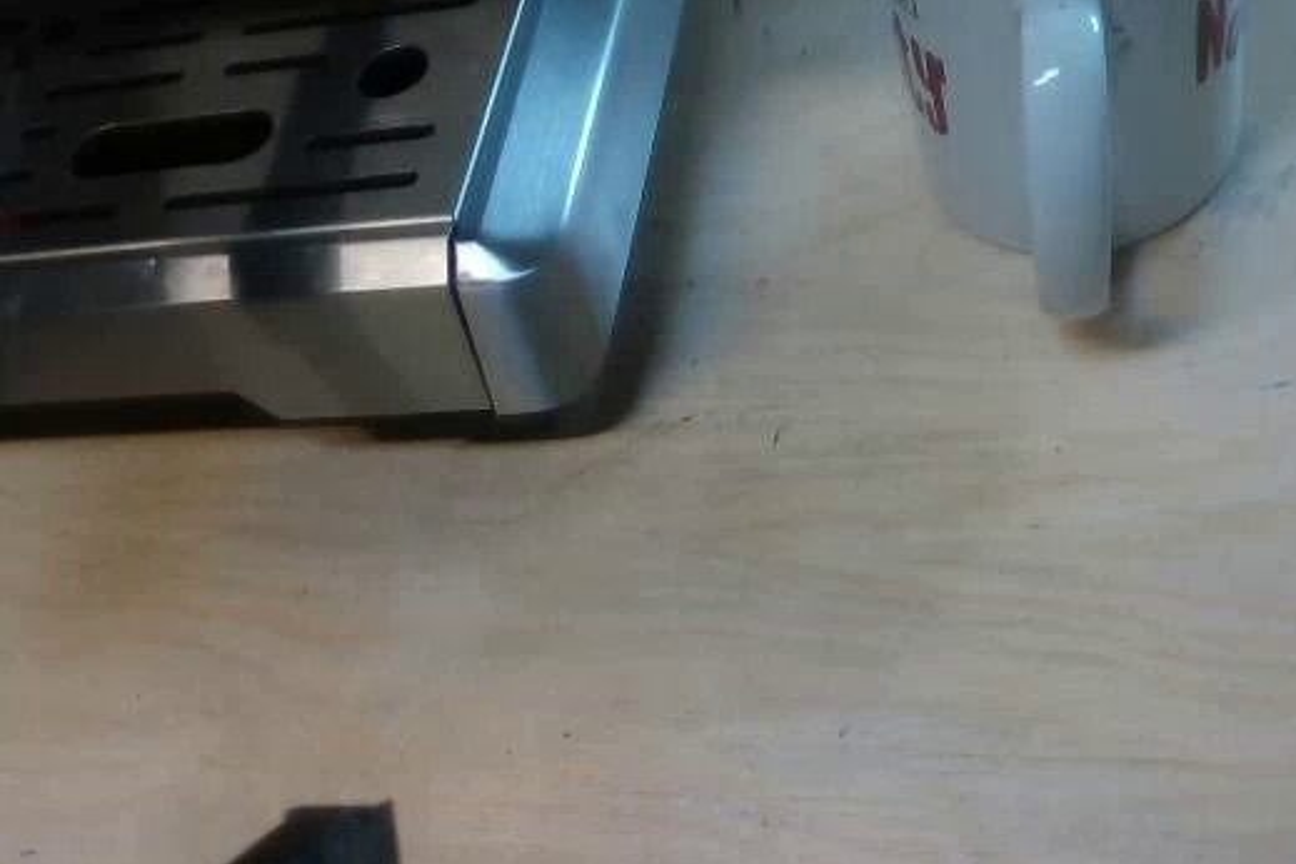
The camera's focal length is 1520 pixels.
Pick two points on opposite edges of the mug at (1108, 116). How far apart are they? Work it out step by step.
Actual size ≈ 7.7 cm
Endpoints: (915, 116), (1242, 116)
Size in pixels = 1242 - 915 = 327 px
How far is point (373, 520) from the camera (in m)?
0.374
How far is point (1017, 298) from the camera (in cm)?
36.9
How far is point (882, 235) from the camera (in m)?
0.390
